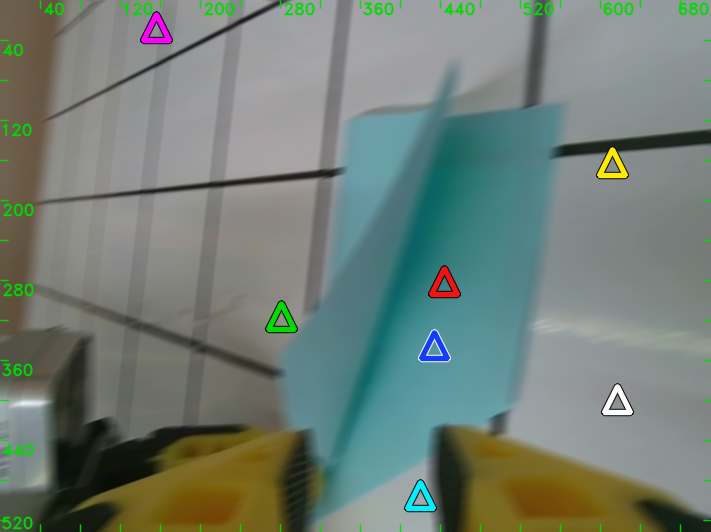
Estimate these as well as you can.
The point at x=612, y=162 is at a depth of 14.4 cm.
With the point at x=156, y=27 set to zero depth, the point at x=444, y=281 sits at -20.8 cm.
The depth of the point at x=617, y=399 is 13.7 cm.
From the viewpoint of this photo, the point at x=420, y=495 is 18.0 cm away.
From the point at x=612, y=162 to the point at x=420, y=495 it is 13.3 cm.
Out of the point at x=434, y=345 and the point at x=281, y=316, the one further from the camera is the point at x=281, y=316.
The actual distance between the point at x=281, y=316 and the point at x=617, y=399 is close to 15.7 cm.
